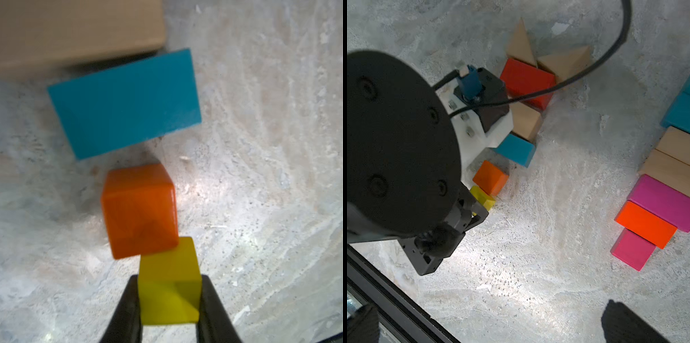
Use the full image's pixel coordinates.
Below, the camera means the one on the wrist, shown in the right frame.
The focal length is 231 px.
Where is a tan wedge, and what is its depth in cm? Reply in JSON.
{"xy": [520, 44], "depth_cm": 27.6}
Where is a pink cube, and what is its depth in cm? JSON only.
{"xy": [632, 248], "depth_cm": 24.2}
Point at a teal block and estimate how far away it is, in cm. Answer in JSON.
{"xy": [515, 148], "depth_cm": 27.4}
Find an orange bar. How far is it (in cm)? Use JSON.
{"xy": [646, 223], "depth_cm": 23.8}
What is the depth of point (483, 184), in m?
0.290
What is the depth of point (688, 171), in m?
0.227
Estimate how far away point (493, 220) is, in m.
0.301
